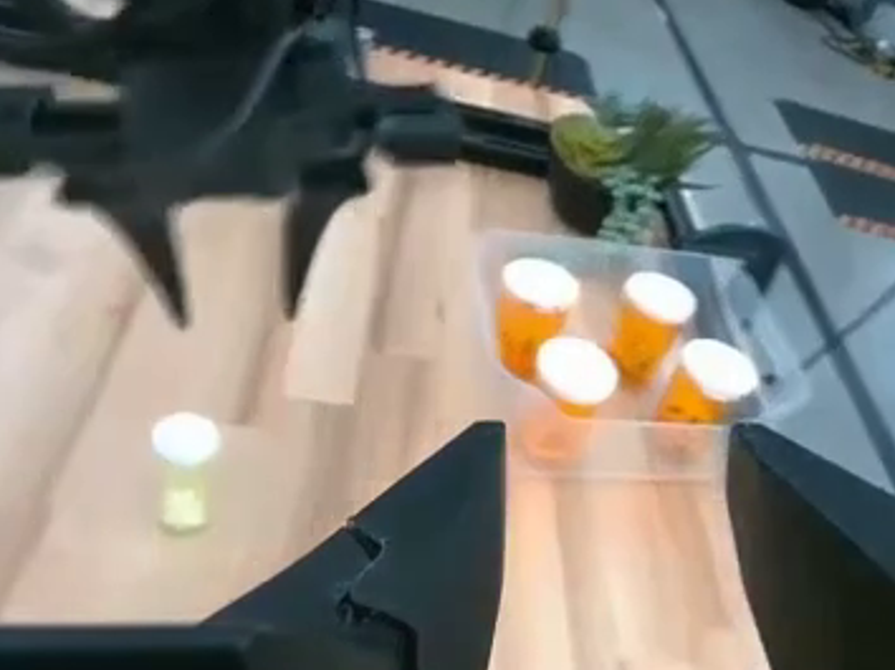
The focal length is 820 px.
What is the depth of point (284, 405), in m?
0.47
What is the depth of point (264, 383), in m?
0.47
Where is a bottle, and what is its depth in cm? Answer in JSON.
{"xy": [183, 433], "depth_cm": 36.3}
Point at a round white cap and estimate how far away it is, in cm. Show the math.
Position in the image: (537, 279)
Endpoints: (507, 265), (575, 299)
Span in the image = √((575 − 507)² + (299 − 265)²) = 76 px
Physical span ≈ 4.7 cm
Depth = focal length × physical span ÷ span in the image = 820 × 4.7 ÷ 76 = 50.7 cm
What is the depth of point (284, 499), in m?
0.42
